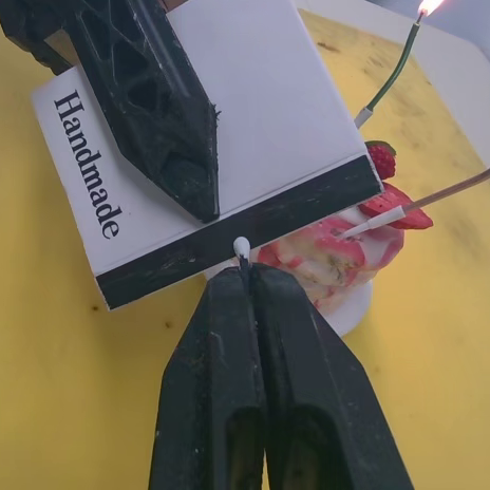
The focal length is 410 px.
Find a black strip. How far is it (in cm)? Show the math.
Location: (352, 183)
Edge pixels: (104, 295), (372, 173)
Span in the image = sqrt((372 - 104)^2 + (295 - 173)^2) = 294 px
Actual span ≈ 7.7 cm
Distance = focal length * actual span / span in the image = 410 * 7.7 / 294 = 10.7 cm
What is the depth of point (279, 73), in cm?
10.6
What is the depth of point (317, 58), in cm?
10.4
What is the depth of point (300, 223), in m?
0.10
